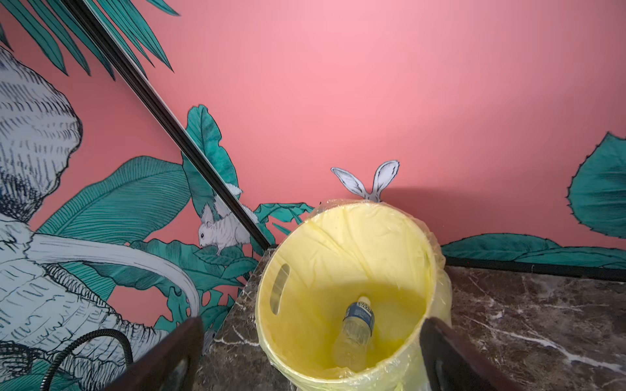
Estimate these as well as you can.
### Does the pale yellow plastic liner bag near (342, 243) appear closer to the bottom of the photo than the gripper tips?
no

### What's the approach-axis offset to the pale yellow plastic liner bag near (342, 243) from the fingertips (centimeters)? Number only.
29

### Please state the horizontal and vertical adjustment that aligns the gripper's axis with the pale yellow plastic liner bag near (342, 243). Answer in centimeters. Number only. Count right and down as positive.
(6, 17)

